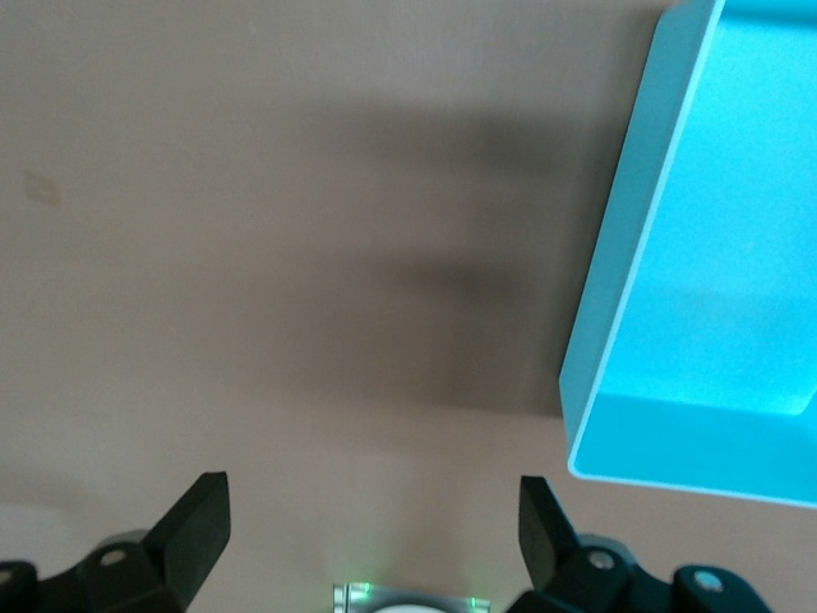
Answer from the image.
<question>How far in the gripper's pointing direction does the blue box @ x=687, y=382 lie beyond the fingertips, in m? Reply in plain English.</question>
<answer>Counting only the direction the gripper points, the blue box @ x=687, y=382 is ahead of the jaw tips by 0.268 m.</answer>
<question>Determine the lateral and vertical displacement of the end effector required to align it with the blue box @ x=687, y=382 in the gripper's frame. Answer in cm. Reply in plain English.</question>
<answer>The sideways and vertical offset from the gripper's axis to the blue box @ x=687, y=382 is 25.9 cm to the right and 3.8 cm down.</answer>
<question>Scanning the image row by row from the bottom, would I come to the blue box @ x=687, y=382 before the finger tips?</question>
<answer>No.</answer>
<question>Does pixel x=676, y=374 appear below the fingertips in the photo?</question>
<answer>No.</answer>
